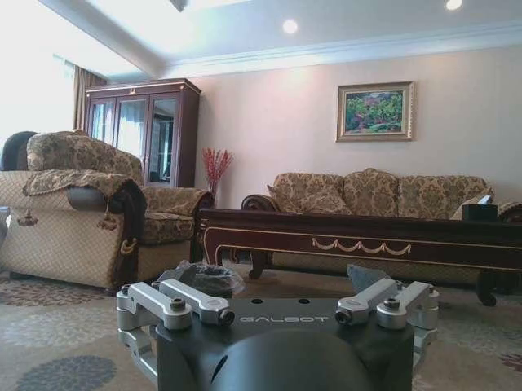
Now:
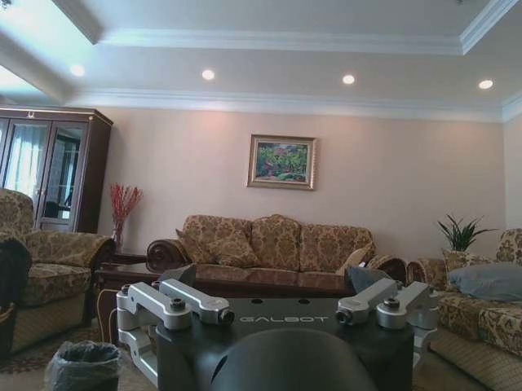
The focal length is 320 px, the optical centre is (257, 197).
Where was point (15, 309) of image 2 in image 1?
[137, 245]
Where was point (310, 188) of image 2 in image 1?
[407, 138]
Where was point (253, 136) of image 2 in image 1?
[340, 88]
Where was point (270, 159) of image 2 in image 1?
[360, 110]
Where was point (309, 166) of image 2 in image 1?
[405, 114]
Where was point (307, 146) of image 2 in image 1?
[403, 91]
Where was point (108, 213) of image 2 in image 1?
[202, 177]
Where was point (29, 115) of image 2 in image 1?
[131, 91]
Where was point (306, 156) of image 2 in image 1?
[401, 103]
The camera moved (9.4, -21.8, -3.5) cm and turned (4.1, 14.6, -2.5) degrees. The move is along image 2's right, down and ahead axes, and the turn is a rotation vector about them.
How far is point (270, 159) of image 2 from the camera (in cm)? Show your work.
In image 1: (360, 110)
Lens distortion: small
Without the rotation = (360, 110) rotated by (-4.1, -14.6, 2.5) degrees = (277, 140)
Shift in y = 140 - 159 = -19 px
Pixels from centre = 140 - 197 = -57 px
Depth = (focal length * move down - pixels from centre * move ahead) / shift = (320 * (-21.8) - (-57) * (-3.5)) / (-19) = (-6976 - 199.5) / (-19) = -7175.5 / (-19) = 377.7 cm
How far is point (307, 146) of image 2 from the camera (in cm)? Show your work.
In image 1: (403, 91)
Lens distortion: small
Without the rotation = (403, 91) rotated by (-4.1, -14.6, 2.5) degrees = (315, 127)
Shift in y = 127 - 146 = -19 px
Pixels from centre = 127 - 197 = -70 px
Depth = (focal length * move down - pixels from centre * move ahead) / shift = (320 * (-21.8) - (-70) * (-3.5)) / (-19) = (-6976 - 245) / (-19) = -7221 / (-19) = 380.1 cm
